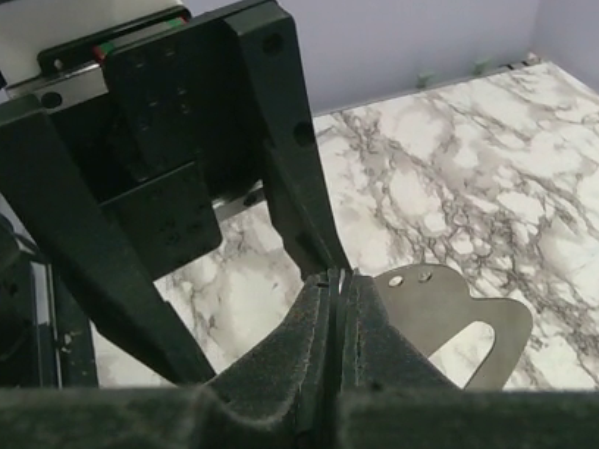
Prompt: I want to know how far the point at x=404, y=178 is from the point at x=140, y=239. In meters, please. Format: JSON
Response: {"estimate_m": 0.483}

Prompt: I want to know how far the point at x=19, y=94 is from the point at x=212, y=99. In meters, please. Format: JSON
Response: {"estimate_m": 0.058}

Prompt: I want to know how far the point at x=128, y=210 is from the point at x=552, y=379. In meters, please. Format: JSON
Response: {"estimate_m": 0.390}

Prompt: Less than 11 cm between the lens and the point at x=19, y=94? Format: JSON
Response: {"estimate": false}

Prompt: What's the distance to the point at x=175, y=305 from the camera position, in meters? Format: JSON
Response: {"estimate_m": 0.552}

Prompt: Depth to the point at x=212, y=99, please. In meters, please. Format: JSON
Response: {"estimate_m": 0.202}

